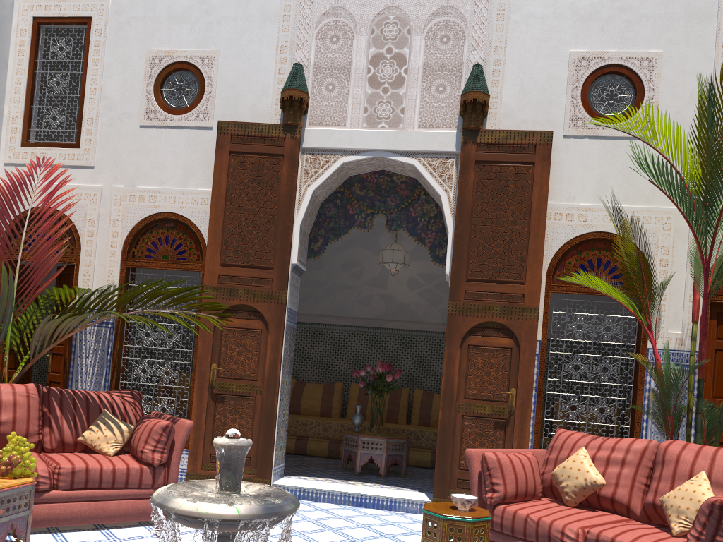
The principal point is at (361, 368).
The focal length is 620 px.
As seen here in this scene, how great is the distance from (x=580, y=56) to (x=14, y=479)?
4.03 metres

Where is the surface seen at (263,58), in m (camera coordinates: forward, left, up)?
(4.31, 0.68, 2.16)

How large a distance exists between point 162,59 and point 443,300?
334 cm

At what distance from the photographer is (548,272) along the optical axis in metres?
3.98

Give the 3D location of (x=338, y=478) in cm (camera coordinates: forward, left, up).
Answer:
(470, 17, -83)

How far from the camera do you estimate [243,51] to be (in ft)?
14.2

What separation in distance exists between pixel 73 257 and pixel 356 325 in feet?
9.45

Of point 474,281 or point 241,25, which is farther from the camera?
point 241,25

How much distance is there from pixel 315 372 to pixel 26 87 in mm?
3509

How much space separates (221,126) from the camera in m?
4.21

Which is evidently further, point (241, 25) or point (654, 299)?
point (241, 25)

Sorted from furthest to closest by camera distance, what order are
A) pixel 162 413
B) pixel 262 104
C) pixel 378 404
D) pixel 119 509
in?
pixel 378 404 > pixel 262 104 > pixel 162 413 > pixel 119 509

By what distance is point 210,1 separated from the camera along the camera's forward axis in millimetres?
4383

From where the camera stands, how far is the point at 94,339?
4.42m

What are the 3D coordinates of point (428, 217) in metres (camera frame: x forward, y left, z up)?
(4.39, -0.48, 1.08)

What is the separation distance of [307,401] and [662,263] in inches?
140

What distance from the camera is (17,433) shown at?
3178 millimetres

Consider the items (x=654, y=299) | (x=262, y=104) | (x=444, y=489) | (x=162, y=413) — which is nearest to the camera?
(x=654, y=299)

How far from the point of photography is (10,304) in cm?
337

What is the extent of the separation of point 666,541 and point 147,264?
11.9 feet

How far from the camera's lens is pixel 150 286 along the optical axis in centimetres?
355

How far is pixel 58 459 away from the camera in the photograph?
3092 mm

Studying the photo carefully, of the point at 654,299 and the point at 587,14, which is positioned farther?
the point at 587,14
